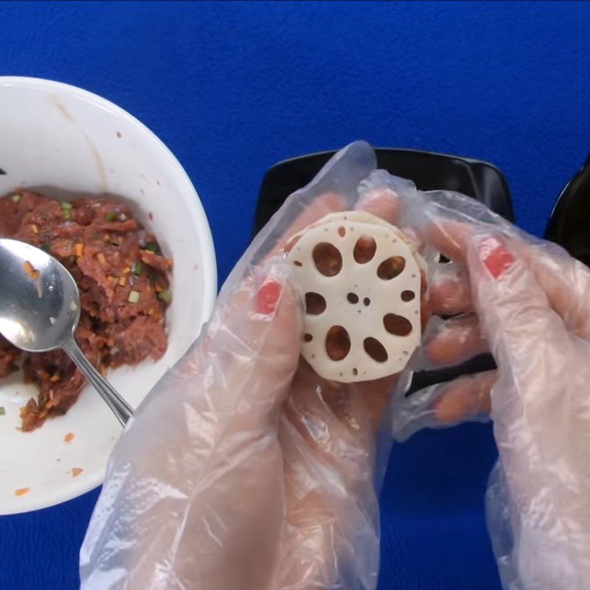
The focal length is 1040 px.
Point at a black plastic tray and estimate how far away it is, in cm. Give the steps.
Location: (423, 179)
Opposite edges: (282, 161), (512, 219)
Size in the image = √((512 - 282)² + (219 - 161)²) = 237 px
True size ≈ 11.5 cm
Distance from the camera = focal length × true size / size in the image = 1040 × 11.5 / 237 = 50.5 cm
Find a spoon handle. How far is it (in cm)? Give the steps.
Location: (99, 383)
Opposite edges: (67, 342), (128, 420)
Size in the image = √((128 - 67)² + (420 - 342)²) = 99 px
True size ≈ 4.4 cm
Distance from the camera = focal length × true size / size in the image = 1040 × 4.4 / 99 = 46.2 cm
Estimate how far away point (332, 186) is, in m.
0.466
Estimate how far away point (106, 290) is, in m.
0.484
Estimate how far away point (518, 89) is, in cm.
54.5
